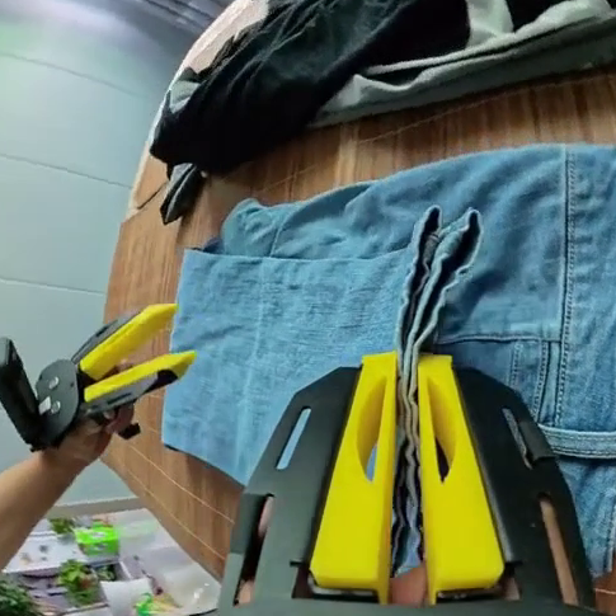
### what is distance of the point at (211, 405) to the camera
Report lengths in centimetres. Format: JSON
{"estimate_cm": 54.1}

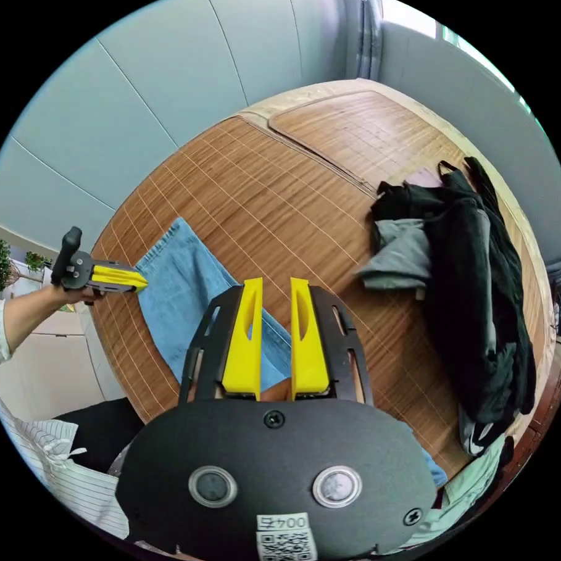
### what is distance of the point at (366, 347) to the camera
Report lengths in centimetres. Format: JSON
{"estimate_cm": 30.8}

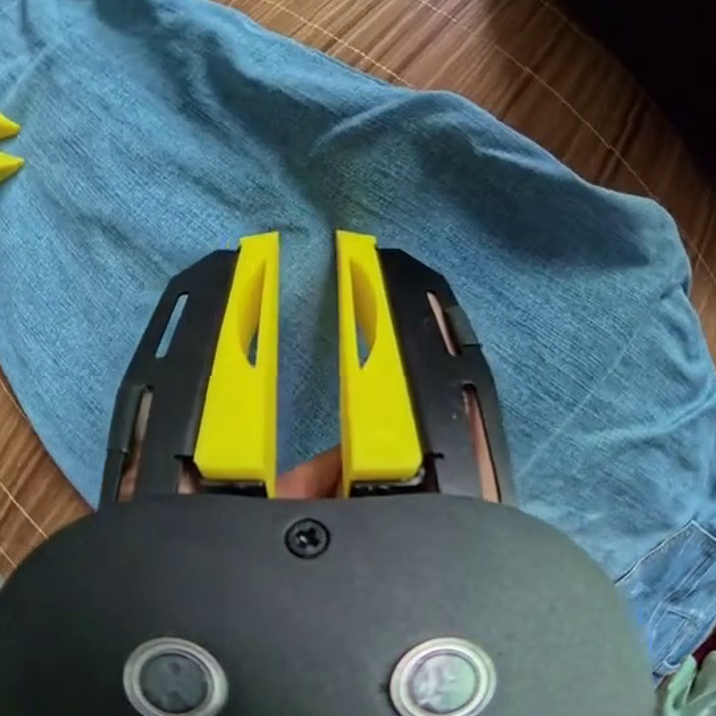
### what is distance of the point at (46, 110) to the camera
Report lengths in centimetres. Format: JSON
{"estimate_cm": 16.8}

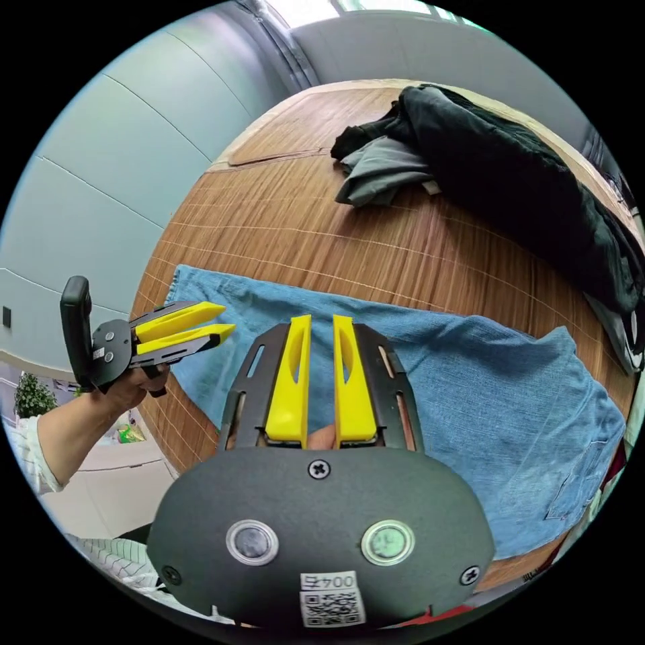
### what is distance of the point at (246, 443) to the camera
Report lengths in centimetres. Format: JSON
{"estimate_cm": 5.5}

